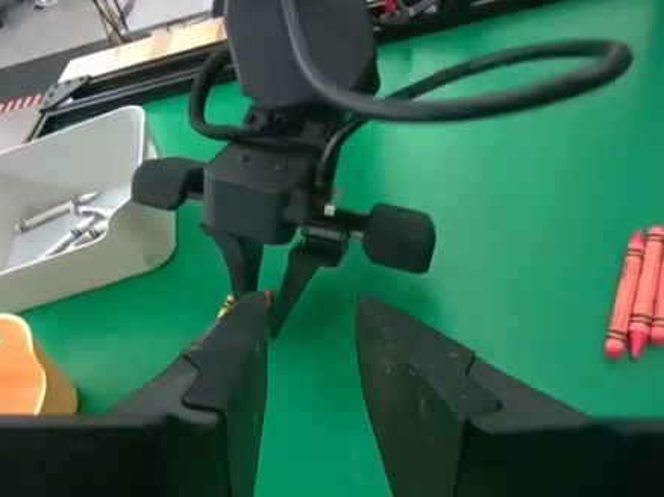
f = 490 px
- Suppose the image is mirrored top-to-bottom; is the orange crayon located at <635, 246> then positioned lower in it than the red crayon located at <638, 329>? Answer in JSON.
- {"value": "yes"}
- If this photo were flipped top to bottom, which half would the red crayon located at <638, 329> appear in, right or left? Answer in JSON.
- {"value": "right"}
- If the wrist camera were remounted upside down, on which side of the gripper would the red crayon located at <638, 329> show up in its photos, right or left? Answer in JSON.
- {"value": "left"}
